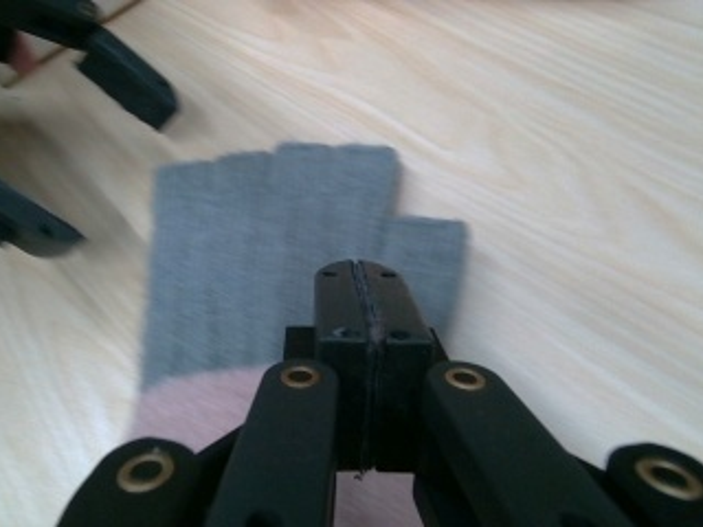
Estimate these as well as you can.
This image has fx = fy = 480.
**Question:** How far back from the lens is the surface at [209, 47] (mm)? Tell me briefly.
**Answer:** Depth: 245 millimeters.

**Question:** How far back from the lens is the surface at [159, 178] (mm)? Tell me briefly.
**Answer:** Depth: 202 millimeters.

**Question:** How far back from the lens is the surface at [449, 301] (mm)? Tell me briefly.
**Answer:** Depth: 167 millimeters.

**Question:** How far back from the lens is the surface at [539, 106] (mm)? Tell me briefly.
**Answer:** Depth: 209 millimeters.

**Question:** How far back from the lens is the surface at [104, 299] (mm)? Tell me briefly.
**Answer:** Depth: 177 millimeters.

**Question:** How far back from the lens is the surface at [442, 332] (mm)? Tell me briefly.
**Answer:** Depth: 164 millimeters.

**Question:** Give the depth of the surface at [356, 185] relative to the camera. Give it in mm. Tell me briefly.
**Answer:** Close to 187 millimeters.

